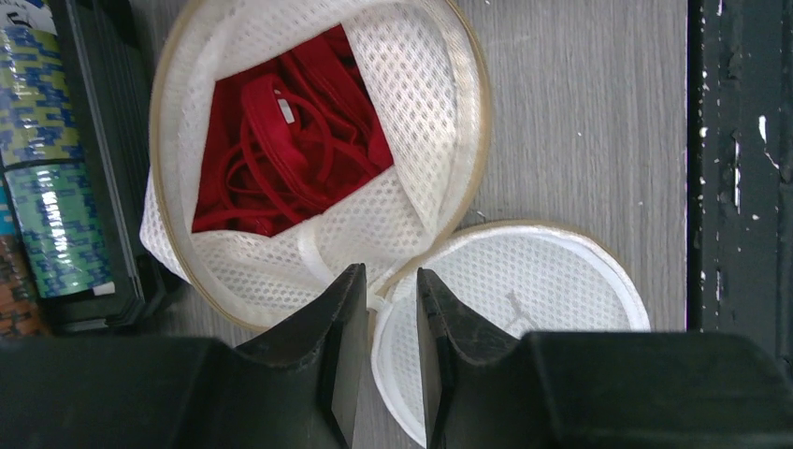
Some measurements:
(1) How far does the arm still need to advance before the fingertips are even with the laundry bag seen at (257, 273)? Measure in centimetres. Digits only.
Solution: 3.3
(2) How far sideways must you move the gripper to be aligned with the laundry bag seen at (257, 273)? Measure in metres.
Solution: 0.069 left
